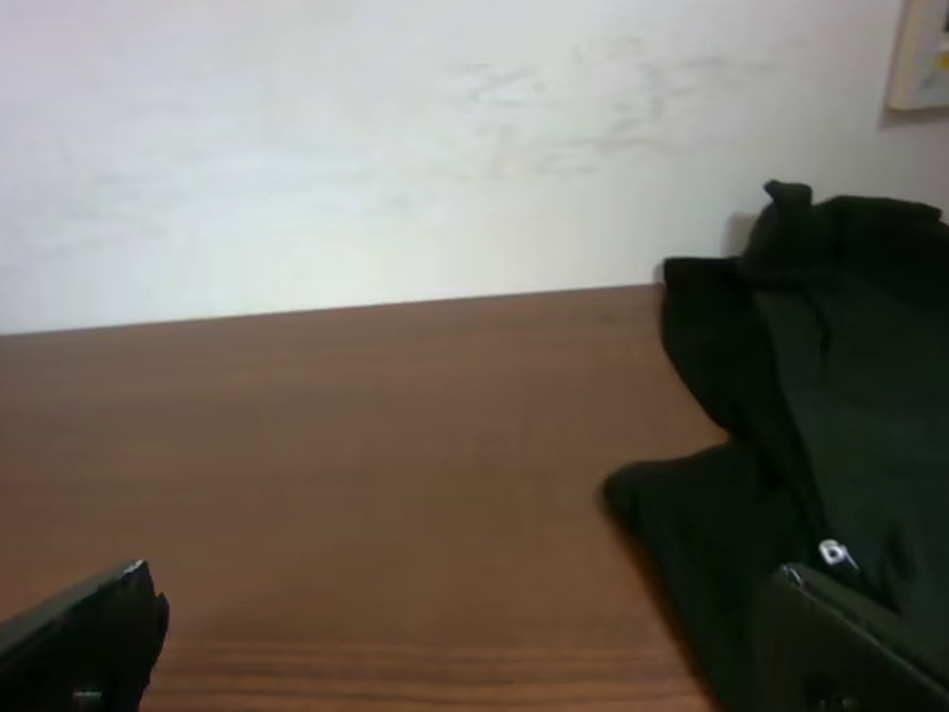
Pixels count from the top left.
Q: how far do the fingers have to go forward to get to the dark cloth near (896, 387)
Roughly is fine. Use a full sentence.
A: Measured along the approach axis, the fingertips are short of the dark cloth near (896, 387) by 27 centimeters.
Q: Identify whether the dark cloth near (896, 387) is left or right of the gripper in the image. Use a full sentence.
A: The lateral correction needed for the dark cloth near (896, 387) is to the right.
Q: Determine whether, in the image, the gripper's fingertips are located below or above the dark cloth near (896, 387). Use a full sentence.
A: In the image, the gripper's fingertips are below the dark cloth near (896, 387).
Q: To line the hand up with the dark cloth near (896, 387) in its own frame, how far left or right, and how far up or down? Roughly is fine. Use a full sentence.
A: It's 26 centimeters right and 11 centimeters down in the gripper's frame.
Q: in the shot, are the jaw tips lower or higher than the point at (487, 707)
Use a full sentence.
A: The jaw tips are higher in the shot.
